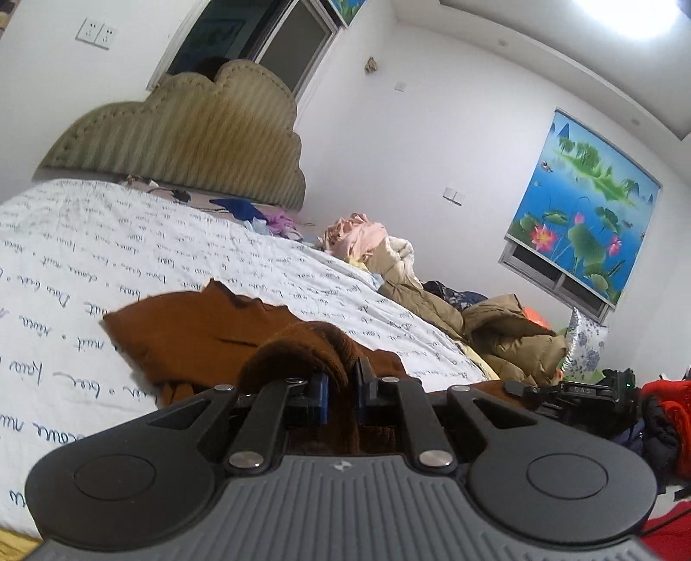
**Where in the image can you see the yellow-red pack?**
yellow-red pack not visible

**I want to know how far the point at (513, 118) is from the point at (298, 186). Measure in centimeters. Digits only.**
192

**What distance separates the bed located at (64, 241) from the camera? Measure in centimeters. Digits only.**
36

